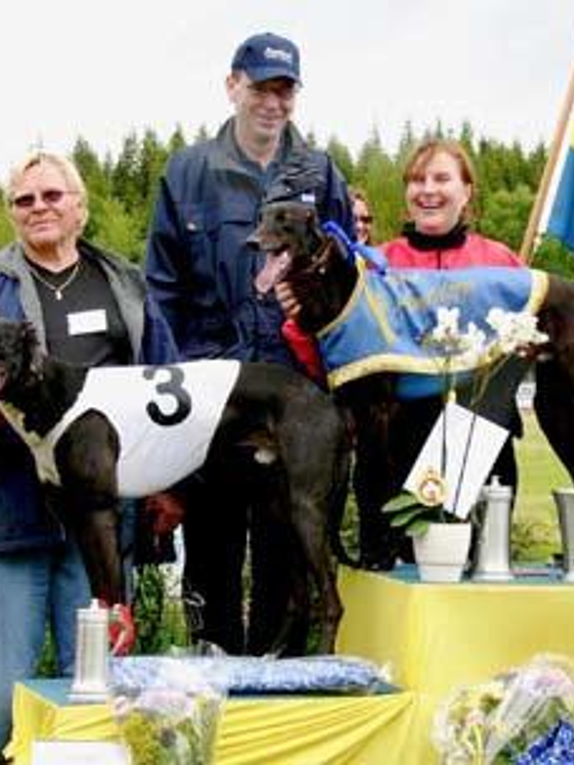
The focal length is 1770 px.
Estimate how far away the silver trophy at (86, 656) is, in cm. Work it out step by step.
Endpoints: (93, 598), (93, 702)
Real size ≈ 24.1 cm
Apparent size = 702 - 598 = 104 px
Depth = focal length · real size / apparent size = 1770 · 24.1 / 104 = 410.2 cm
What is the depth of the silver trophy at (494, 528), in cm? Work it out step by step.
Endpoints: (492, 476), (492, 581)
Real size ≈ 28.8 cm
Apparent size = 581 - 476 = 105 px
Depth = focal length · real size / apparent size = 1770 · 28.8 / 105 = 485.5 cm
